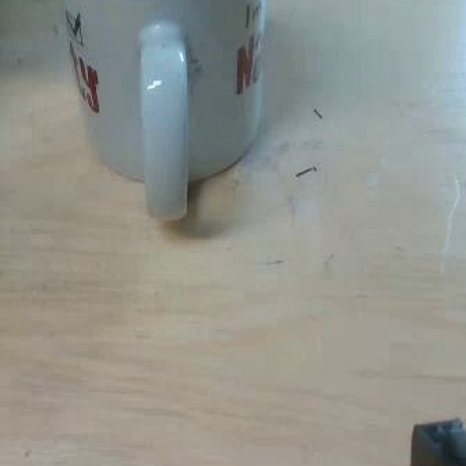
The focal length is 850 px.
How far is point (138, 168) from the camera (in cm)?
36.5
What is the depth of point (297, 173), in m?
0.368
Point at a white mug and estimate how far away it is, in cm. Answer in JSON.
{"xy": [166, 34], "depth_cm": 30.1}
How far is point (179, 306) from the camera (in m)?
0.333
